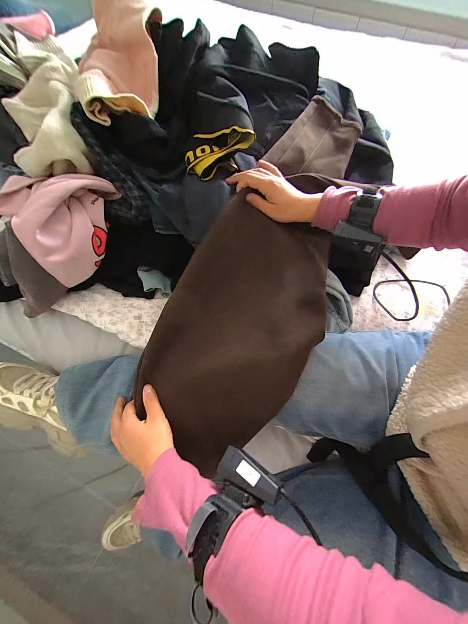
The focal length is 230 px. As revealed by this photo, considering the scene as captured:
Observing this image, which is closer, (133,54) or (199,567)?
(199,567)

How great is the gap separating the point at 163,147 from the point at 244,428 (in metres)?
0.50

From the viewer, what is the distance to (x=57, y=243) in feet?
1.17

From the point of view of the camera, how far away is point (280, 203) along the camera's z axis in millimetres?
383

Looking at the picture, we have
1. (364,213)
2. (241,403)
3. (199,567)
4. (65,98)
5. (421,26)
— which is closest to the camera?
(199,567)

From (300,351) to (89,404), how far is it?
386 mm

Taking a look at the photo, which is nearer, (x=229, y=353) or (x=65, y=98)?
(x=229, y=353)

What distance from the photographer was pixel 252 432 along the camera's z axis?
1.070 feet

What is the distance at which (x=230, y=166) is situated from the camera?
420 millimetres

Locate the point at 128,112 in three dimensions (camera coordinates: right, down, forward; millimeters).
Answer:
(-173, -329, 378)

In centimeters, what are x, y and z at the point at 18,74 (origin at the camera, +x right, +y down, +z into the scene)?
(-45.4, -50.2, 48.6)

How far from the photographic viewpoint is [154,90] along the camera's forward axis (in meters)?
0.43

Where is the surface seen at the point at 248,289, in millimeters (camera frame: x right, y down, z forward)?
(23, -36, 364)

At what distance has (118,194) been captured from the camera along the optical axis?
0.42 m

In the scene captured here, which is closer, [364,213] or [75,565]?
[364,213]

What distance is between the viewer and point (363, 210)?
0.34 meters

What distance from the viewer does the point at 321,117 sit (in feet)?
1.81

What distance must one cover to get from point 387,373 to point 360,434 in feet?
0.33

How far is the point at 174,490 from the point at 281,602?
131 mm

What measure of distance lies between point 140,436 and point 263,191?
41.0 centimetres

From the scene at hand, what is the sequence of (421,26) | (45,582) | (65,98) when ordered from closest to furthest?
(65,98) < (45,582) < (421,26)

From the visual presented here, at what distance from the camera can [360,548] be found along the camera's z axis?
29.5cm

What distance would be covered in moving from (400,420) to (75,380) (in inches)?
20.59
